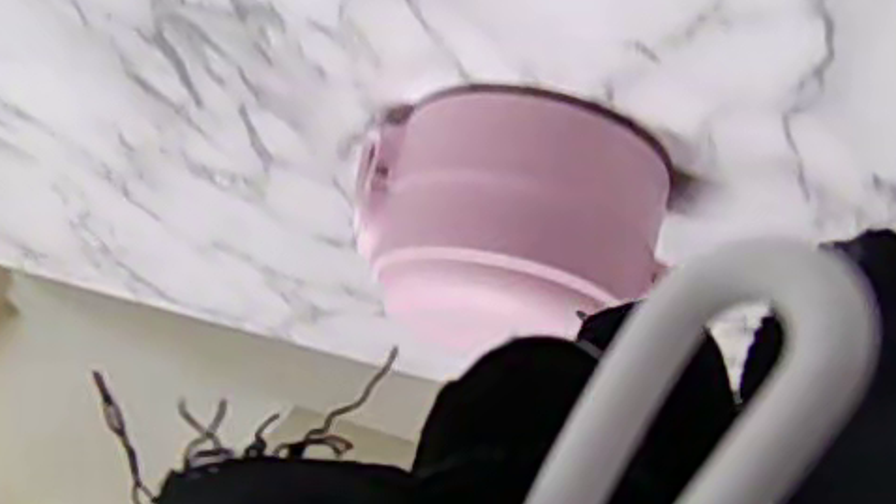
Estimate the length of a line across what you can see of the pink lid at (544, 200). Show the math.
Physical size ~ 7.2 cm
Endpoints: (361, 253), (673, 163)
Size in pixels = sqrt((673 - 361)**2 + (253 - 163)**2) = 325 px
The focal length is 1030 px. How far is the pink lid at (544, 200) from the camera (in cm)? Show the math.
Distance from the camera = focal length * physical size / size in pixels = 1030 * 7.2 / 325 = 22.8 cm
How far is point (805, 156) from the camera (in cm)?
21.7
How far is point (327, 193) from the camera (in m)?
0.30
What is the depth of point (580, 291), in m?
0.21
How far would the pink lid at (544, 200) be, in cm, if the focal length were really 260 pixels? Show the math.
Distance from the camera = focal length * physical size / size in pixels = 260 * 7.2 / 325 = 5.8 cm
